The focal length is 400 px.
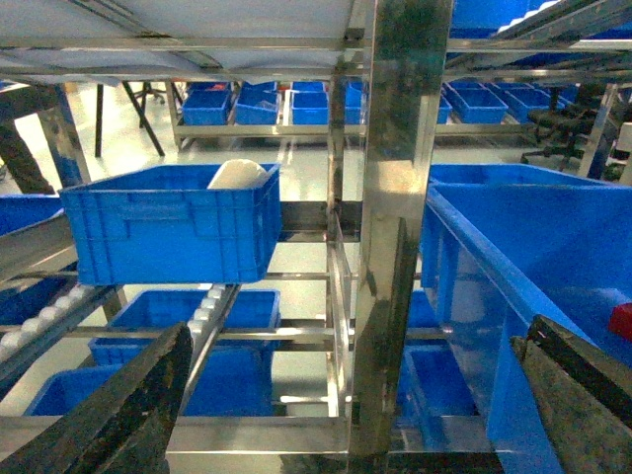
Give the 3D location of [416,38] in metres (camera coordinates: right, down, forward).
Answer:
(0.046, -0.103, 0.196)

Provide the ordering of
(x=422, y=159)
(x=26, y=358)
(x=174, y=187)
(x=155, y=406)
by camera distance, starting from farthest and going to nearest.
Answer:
(x=174, y=187), (x=26, y=358), (x=422, y=159), (x=155, y=406)

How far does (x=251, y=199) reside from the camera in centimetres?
63.1

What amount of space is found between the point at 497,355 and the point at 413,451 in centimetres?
11.9

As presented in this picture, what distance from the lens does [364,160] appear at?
0.235 meters

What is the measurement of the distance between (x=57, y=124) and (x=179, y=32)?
0.720m

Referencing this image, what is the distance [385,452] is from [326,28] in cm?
40.3

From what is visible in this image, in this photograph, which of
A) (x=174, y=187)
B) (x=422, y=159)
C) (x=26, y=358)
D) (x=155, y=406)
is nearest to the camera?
(x=155, y=406)

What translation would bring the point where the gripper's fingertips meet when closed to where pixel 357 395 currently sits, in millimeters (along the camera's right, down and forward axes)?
(19, 96, 217)

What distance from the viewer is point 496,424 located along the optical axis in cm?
33.3

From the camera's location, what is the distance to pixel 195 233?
64.3cm

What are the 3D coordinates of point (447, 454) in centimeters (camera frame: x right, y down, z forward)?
(11.3, 19.0, 36.3)

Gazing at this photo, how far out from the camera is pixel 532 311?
25.5 centimetres

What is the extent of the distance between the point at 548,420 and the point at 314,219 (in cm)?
95.8

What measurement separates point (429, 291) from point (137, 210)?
1.518 ft

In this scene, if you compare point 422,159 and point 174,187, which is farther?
point 174,187

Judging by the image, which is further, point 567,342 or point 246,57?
point 246,57

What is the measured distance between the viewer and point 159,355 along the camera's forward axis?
8.3cm

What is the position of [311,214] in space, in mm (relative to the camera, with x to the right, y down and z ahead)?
(-32, -84, 1060)

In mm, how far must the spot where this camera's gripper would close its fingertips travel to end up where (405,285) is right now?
176

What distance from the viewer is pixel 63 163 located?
0.968 meters

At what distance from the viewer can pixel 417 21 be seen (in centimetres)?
19.2

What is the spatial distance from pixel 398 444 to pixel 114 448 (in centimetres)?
35.3

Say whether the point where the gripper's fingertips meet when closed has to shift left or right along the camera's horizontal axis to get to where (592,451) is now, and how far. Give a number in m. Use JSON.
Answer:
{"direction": "right", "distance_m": 0.044}

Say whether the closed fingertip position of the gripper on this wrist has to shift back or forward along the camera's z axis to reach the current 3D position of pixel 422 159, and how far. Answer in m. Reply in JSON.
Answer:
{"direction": "forward", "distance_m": 0.127}

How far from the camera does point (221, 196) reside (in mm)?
625

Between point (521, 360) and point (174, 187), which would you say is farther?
point (174, 187)
